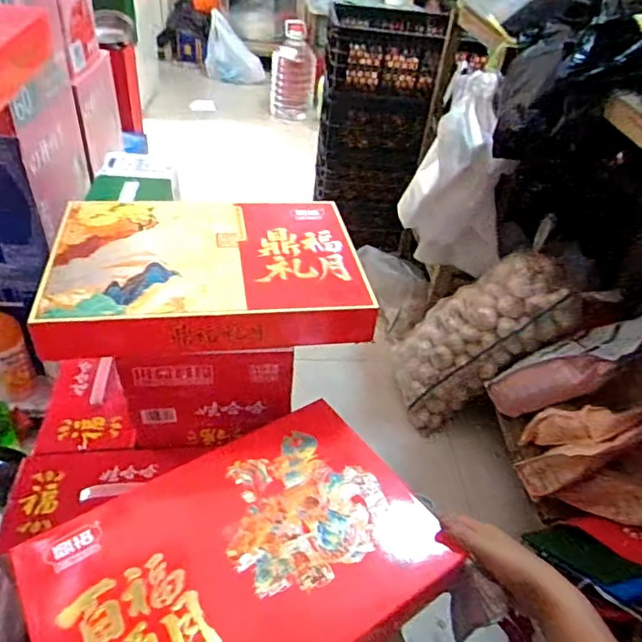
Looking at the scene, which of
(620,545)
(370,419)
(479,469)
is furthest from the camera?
(370,419)

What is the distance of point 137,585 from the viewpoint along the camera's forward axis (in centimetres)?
50.1

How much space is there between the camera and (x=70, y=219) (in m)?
0.701

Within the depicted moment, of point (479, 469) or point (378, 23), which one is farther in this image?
point (378, 23)

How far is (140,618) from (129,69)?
5.128 ft

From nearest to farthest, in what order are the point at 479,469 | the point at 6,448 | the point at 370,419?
the point at 6,448 → the point at 479,469 → the point at 370,419

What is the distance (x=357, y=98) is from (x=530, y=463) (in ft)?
3.753

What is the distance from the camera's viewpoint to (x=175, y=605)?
486 millimetres

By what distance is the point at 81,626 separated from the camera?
18.48 inches

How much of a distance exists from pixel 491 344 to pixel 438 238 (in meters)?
0.293

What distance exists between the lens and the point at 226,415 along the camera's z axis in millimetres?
687

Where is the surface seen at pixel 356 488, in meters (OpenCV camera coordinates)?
(0.040, 0.187, 0.589)

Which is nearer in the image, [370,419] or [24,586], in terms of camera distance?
[24,586]

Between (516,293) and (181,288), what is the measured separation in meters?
0.808

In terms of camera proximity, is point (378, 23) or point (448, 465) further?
point (378, 23)

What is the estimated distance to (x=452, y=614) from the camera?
0.557 metres

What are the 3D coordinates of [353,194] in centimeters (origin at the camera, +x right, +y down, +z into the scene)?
(11.0, -43.3, 180.9)

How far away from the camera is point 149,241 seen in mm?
677

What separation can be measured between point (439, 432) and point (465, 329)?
0.280 meters

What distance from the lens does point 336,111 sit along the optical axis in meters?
1.649

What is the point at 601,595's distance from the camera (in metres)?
0.741

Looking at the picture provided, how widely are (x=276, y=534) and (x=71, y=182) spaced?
0.855 metres

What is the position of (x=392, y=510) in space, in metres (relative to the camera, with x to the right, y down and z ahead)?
(0.077, 0.203, 0.569)
